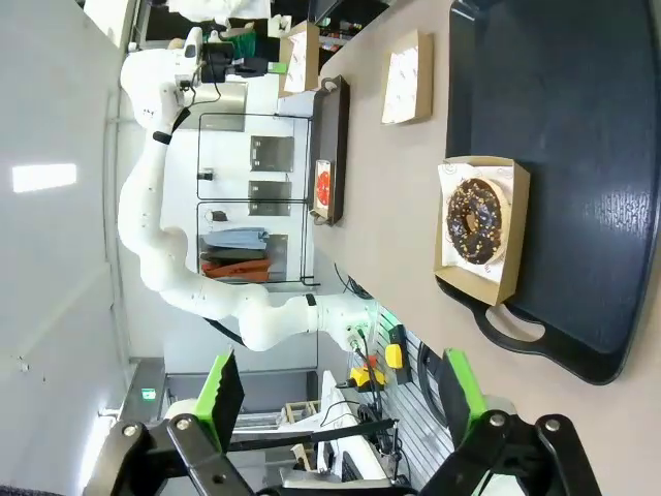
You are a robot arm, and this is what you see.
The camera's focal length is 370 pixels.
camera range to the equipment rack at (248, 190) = 4.19 m.
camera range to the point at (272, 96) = 4.00 m.
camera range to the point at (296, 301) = 1.10 m.
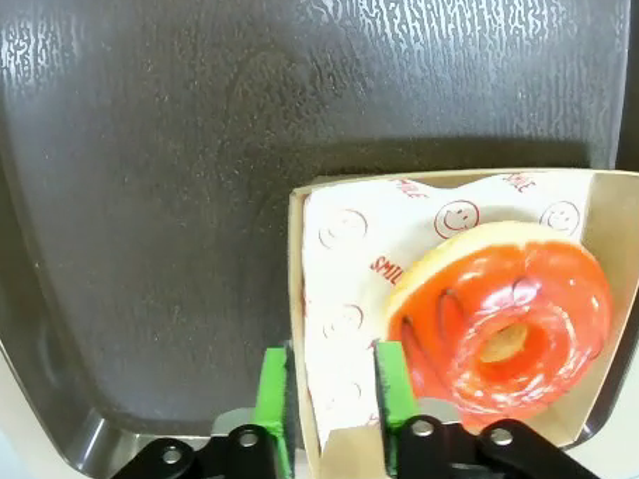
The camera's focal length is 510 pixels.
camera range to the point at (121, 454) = 0.25 m.
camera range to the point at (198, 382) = 0.24 m.
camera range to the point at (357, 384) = 0.21 m.
